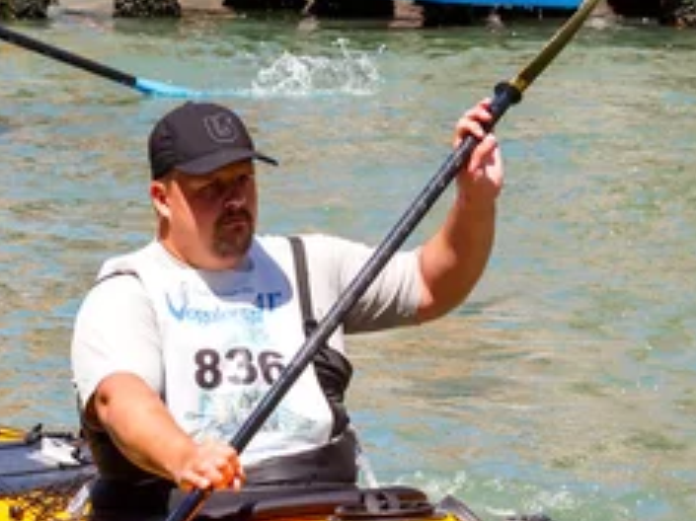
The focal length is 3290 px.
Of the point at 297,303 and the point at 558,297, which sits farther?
the point at 558,297

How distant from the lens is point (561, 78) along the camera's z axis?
17964mm

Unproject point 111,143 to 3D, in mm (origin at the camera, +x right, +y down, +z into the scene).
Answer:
(-1119, -553, 15529)

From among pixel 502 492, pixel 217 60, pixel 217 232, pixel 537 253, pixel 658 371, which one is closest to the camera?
pixel 217 232

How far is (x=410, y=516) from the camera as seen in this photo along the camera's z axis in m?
6.99

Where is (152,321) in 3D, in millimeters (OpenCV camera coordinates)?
(-411, 128, 6925)

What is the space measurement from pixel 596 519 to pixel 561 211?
5099mm

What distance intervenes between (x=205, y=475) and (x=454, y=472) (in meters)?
2.65

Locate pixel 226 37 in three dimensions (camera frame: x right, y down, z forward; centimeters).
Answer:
(-74, -136, 2008)

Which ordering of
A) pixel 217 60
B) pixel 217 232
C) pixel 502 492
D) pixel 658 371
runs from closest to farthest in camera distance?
pixel 217 232 → pixel 502 492 → pixel 658 371 → pixel 217 60

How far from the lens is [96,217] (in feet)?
43.8

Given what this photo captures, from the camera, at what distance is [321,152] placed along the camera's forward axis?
49.7ft

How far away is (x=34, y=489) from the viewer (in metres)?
8.04

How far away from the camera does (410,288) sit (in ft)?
23.6

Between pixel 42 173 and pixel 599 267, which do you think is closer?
pixel 599 267

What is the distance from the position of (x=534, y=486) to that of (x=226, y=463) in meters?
2.55

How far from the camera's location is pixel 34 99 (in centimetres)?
1732

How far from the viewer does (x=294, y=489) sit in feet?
23.1

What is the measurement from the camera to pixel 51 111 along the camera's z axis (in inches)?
662

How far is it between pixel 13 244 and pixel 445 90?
5.13m

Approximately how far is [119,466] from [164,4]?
14047mm

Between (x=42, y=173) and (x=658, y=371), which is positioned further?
(x=42, y=173)

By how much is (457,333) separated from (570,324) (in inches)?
16.8
